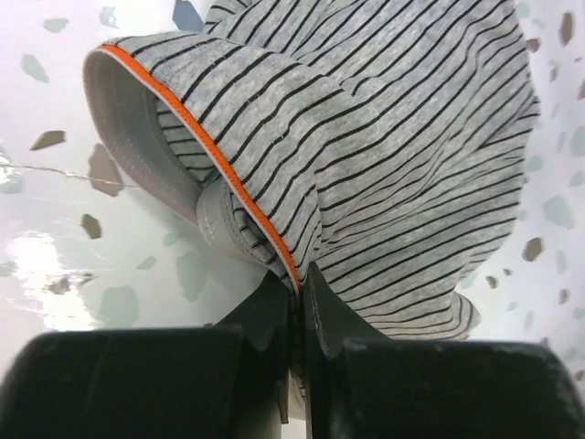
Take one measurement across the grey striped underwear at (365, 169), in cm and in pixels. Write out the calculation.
Actual size ≈ 17.9 cm
Edge pixels: (124, 169), (522, 169)
Apparent size = 522 - 124 = 398 px
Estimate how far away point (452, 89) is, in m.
0.157
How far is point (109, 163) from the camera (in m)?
0.144
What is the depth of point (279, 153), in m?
0.110
